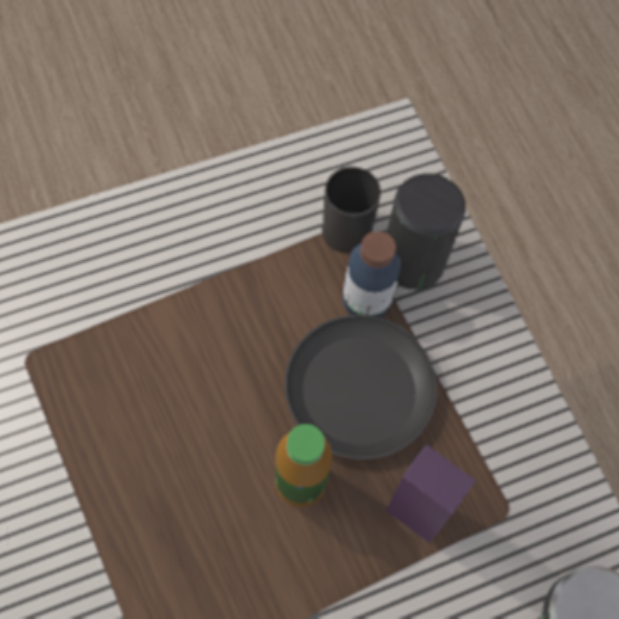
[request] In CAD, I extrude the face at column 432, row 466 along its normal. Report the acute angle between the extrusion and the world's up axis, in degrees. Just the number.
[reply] 0
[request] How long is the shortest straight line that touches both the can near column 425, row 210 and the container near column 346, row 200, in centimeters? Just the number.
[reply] 1.4
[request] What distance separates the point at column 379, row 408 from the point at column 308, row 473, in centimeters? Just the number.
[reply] 14.9
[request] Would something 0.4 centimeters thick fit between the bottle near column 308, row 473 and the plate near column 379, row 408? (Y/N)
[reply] Y.
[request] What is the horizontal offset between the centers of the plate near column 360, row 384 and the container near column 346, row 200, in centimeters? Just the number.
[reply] 17.3
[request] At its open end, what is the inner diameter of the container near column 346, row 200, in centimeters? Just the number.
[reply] 5.1
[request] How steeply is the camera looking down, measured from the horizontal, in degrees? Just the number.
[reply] 66
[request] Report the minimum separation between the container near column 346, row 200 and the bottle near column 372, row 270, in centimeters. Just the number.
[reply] 2.8
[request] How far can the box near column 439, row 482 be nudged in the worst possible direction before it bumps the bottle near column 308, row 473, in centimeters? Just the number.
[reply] 5.8
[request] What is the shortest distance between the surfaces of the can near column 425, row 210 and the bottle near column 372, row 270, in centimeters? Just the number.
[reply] 0.7
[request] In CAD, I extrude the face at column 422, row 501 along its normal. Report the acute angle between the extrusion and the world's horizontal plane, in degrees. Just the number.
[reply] 1
